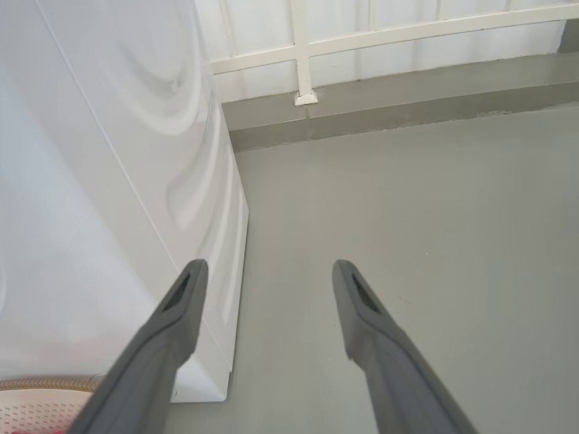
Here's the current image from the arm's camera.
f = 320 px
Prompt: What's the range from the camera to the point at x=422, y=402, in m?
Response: 0.061

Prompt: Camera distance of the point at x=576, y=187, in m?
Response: 0.732

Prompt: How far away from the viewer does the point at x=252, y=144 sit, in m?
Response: 1.078

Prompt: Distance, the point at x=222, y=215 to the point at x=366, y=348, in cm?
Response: 47.2

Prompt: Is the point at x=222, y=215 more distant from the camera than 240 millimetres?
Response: yes

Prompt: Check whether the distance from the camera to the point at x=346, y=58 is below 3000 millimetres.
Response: yes

